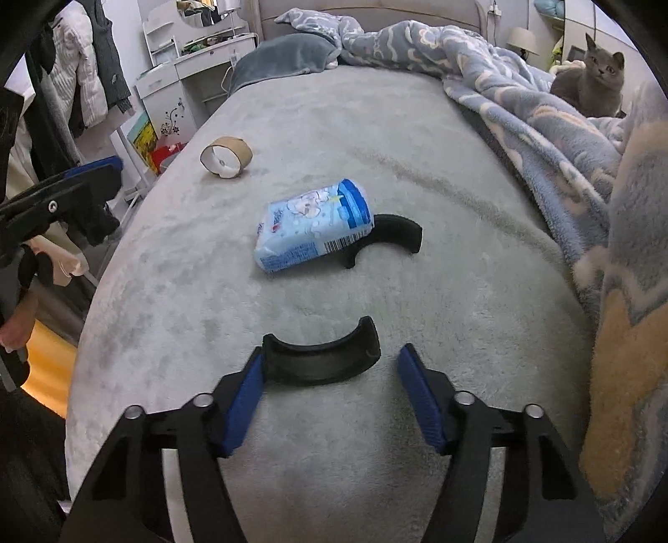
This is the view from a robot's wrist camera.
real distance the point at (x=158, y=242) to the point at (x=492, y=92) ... 49.4 centimetres
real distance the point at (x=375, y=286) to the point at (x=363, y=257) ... 2.3 centimetres
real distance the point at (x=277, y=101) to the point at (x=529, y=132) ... 44.9 centimetres
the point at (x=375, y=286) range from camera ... 14.7 centimetres
